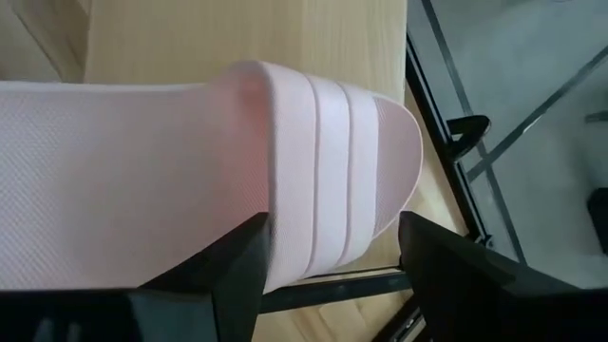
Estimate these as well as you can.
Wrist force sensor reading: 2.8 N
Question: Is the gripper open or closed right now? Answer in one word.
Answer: Open

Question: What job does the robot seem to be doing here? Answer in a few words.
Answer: Handling footwear on a rack

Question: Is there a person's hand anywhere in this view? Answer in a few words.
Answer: No, none visible

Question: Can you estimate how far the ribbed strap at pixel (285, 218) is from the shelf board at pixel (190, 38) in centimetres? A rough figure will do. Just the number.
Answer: 11

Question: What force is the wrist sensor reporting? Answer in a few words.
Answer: 2.8 N

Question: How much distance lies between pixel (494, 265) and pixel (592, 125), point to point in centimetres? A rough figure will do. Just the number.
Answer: 371

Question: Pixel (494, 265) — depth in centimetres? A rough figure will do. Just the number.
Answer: 7

